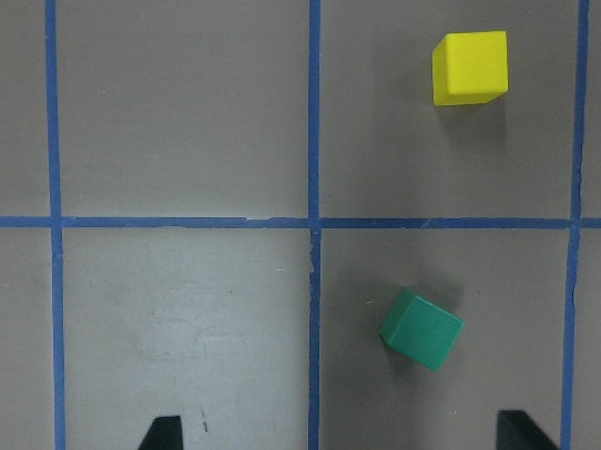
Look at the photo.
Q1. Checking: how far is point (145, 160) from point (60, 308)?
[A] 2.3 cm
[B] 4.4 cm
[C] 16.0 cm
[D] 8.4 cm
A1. C

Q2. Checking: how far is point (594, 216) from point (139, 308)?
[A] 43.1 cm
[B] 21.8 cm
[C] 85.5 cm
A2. A

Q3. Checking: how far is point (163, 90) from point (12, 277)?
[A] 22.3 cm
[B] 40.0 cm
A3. A

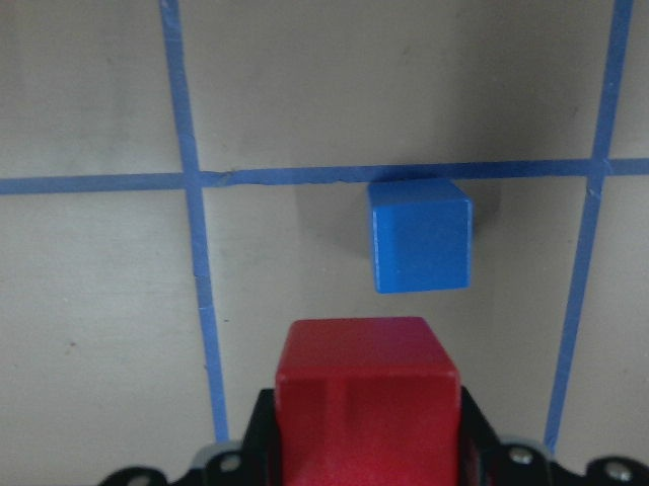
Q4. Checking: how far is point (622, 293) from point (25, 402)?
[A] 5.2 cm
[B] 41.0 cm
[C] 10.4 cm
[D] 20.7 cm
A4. B

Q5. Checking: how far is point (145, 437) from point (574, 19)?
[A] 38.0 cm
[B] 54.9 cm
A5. A

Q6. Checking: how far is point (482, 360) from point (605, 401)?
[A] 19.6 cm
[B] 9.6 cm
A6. B

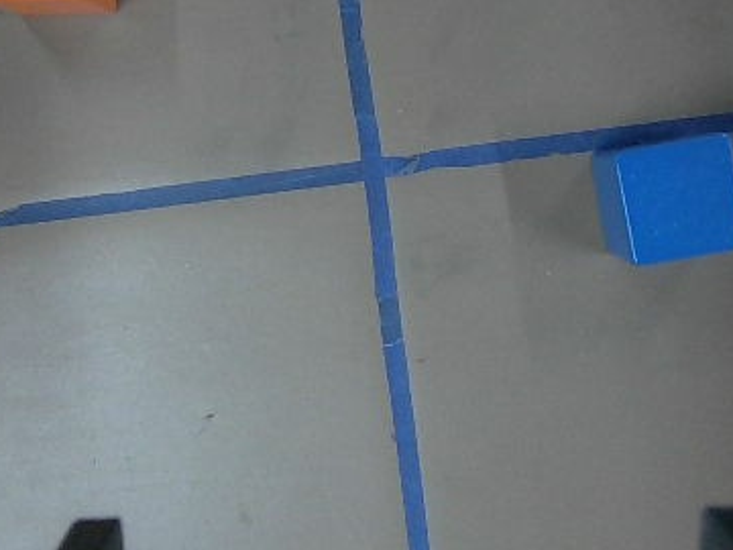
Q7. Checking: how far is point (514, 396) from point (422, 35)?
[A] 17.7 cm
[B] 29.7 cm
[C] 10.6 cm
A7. A

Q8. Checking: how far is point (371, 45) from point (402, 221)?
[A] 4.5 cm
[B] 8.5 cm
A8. B

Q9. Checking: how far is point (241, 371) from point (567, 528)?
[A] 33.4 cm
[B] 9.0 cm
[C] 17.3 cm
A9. C

